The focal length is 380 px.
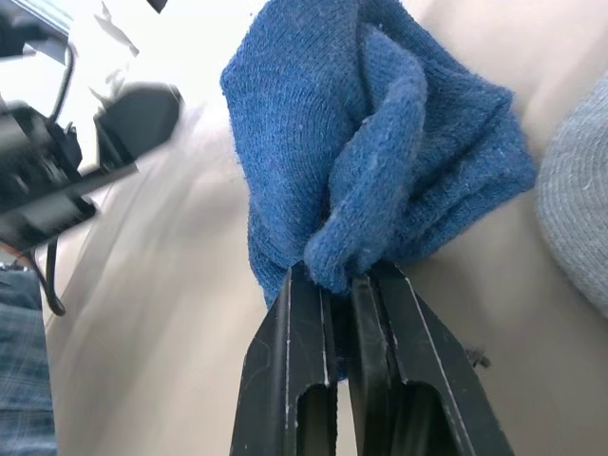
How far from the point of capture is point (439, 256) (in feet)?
0.314

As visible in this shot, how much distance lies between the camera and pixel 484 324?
3.48 inches

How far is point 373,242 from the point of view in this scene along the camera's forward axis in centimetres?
7.4

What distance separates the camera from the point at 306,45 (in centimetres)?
8.6

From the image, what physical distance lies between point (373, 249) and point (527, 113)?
0.060 m

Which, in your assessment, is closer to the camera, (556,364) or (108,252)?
(556,364)

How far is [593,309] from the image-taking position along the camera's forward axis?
0.076 m

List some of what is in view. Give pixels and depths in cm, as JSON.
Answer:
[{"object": "blue sock", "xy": [370, 161], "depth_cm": 7.2}]

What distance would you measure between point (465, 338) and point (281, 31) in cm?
8.5

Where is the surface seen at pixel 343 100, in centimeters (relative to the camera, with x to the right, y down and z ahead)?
(1.0, -2.9, 8.5)

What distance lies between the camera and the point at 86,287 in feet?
0.957

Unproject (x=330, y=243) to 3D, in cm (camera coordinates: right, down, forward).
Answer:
(0.6, 0.3, 7.1)

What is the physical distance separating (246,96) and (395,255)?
5.4cm

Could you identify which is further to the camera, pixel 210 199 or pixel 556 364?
pixel 210 199

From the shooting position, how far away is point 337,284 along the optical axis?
72mm

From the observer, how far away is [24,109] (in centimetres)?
16.8

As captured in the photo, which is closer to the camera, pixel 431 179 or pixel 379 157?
pixel 379 157

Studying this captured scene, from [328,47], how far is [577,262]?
7.1 centimetres
